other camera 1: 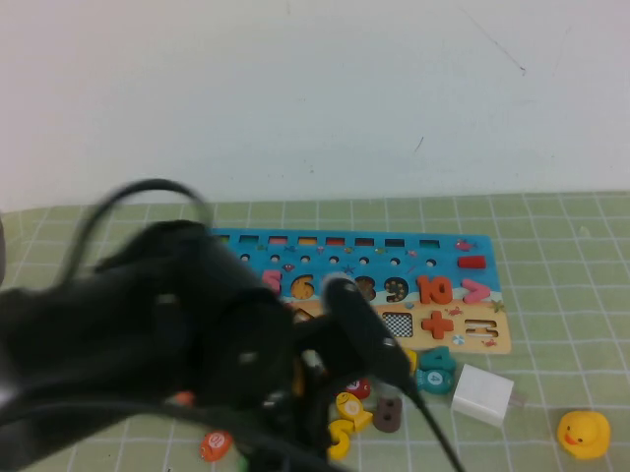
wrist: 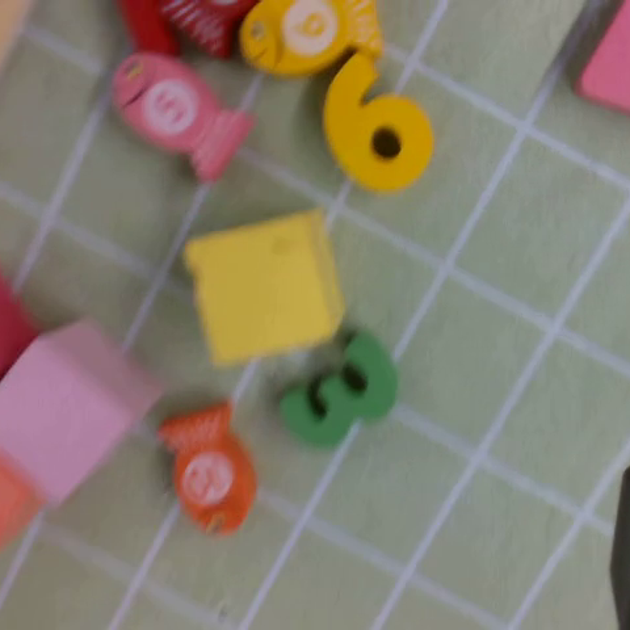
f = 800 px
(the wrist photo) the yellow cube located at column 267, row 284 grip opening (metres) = 0.043
